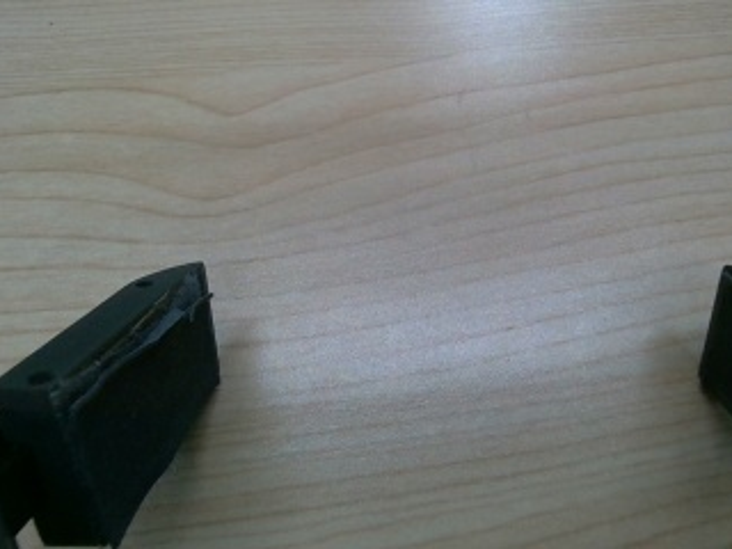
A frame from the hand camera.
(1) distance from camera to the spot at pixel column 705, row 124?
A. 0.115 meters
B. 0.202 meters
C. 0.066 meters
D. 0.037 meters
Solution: A
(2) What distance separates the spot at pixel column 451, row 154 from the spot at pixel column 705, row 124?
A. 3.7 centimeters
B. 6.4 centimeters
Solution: B
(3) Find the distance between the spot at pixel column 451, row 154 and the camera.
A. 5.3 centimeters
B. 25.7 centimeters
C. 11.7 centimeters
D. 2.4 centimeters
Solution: C
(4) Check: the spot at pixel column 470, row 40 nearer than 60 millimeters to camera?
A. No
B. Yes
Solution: A
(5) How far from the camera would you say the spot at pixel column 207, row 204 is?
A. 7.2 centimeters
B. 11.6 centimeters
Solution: B
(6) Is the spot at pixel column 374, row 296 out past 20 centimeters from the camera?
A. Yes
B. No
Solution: B
